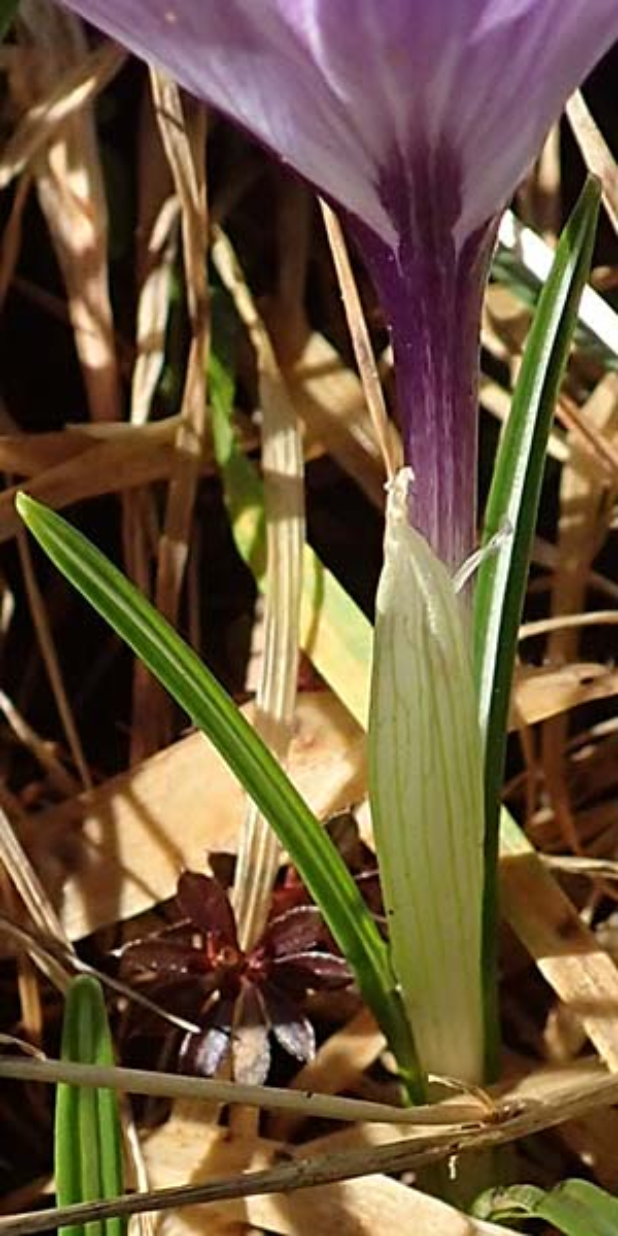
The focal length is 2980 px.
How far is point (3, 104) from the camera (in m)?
0.24
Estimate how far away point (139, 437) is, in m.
0.23
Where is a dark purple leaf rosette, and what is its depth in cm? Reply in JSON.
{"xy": [235, 979], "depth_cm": 20.9}
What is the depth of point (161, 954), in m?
0.21
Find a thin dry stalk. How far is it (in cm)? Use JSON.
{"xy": [275, 596], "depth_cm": 22.3}
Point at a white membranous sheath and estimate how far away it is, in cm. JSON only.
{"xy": [427, 794], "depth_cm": 18.4}
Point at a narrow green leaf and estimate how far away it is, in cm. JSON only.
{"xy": [518, 544], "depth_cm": 19.0}
